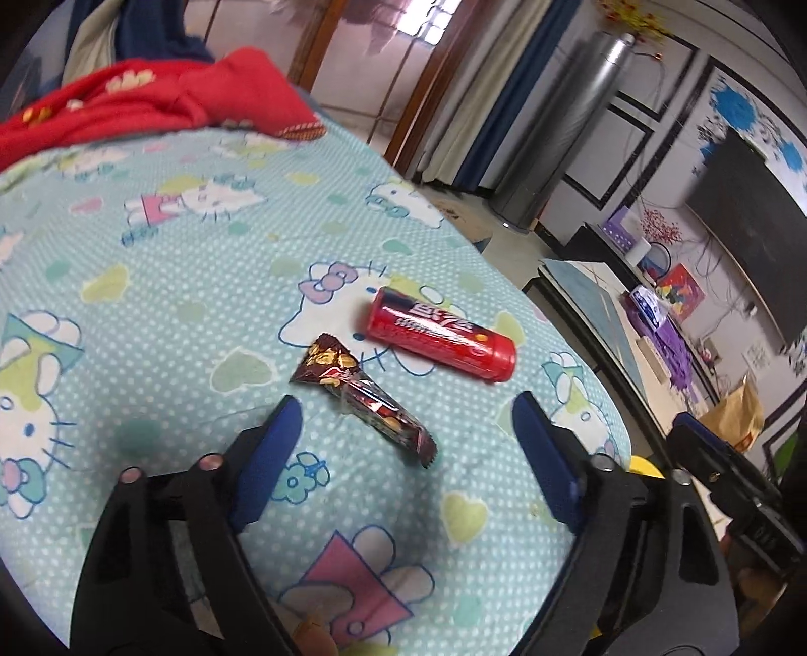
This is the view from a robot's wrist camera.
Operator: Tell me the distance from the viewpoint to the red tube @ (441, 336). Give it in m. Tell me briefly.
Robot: The range from the camera to the red tube @ (441, 336) is 0.173 metres.
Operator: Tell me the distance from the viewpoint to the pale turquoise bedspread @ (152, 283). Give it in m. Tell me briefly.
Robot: The range from the camera to the pale turquoise bedspread @ (152, 283) is 0.137 metres.
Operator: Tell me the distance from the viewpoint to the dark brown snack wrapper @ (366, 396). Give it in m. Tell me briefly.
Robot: The range from the camera to the dark brown snack wrapper @ (366, 396) is 0.140 metres.
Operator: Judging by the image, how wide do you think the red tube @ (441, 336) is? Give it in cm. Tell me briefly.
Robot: The width of the red tube @ (441, 336) is 3.0 centimetres.
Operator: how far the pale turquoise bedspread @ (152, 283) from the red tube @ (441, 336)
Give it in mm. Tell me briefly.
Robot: From the pale turquoise bedspread @ (152, 283) to the red tube @ (441, 336) it is 175 millimetres.
